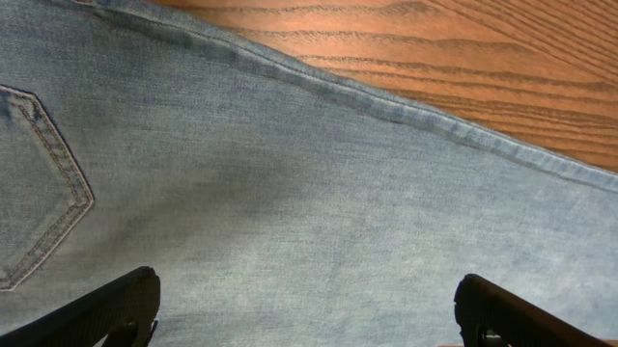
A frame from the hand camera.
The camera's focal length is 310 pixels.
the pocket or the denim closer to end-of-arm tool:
denim
